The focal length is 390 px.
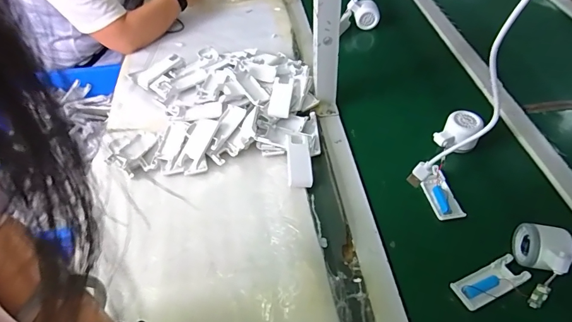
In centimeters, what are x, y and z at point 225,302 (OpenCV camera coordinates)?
(-7.9, 18.5, 51.2)

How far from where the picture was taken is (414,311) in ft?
1.68

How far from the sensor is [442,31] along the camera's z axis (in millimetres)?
1006

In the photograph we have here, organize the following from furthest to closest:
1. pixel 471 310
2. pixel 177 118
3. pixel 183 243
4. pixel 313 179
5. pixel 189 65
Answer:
pixel 189 65
pixel 177 118
pixel 313 179
pixel 183 243
pixel 471 310

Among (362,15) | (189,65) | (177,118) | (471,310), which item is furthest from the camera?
(362,15)

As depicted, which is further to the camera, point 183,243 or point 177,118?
point 177,118

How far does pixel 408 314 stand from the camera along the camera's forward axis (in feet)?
1.68

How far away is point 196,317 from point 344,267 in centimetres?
20.7

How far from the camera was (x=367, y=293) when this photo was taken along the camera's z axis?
52.3cm

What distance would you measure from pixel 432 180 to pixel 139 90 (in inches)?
23.61

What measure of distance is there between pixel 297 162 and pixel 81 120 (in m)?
0.60

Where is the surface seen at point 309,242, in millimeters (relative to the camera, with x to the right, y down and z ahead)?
(35, 119, 576)

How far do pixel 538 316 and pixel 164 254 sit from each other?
50.9cm

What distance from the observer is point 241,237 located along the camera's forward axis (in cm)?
58.4

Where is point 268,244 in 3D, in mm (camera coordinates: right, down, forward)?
(-26, 122, 576)

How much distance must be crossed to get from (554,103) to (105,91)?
103.8cm

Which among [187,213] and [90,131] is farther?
[90,131]

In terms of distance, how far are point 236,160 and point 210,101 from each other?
0.13 m

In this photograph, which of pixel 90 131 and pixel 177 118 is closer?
pixel 177 118

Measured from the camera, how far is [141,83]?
829 millimetres

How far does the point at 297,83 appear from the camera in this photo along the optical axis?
76.7 centimetres

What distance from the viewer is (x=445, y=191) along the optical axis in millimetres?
637

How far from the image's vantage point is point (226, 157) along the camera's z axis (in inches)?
27.12
